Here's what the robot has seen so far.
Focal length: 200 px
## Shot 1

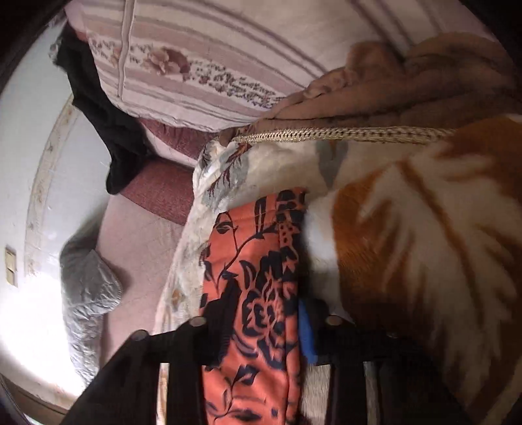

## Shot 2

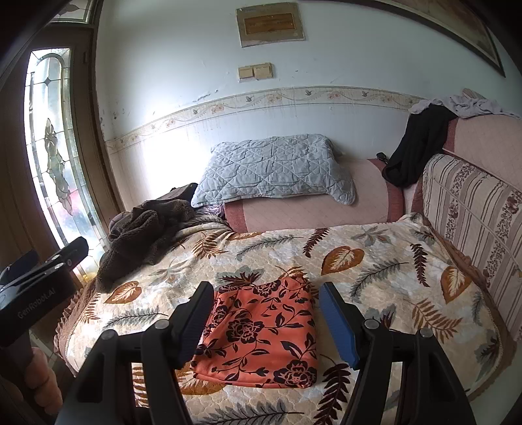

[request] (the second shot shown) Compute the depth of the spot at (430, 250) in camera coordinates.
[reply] 52.6 centimetres
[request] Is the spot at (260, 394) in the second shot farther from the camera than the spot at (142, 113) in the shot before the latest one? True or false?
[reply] True
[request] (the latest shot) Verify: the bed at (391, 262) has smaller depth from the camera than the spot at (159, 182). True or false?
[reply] True
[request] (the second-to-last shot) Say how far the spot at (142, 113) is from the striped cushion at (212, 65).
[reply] 21.7 centimetres
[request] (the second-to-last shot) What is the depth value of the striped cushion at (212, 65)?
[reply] 12.1 centimetres
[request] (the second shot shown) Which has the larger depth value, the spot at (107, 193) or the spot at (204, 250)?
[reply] The spot at (107, 193)
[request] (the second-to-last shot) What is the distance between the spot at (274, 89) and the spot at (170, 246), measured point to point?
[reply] 35.6 centimetres
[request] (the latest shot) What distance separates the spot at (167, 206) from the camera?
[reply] 82.0 centimetres
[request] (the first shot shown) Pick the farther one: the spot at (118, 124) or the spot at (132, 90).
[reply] The spot at (118, 124)
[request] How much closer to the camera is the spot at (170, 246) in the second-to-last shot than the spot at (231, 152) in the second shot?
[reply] 47.7 centimetres
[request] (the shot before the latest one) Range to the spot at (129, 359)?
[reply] 5.2 centimetres
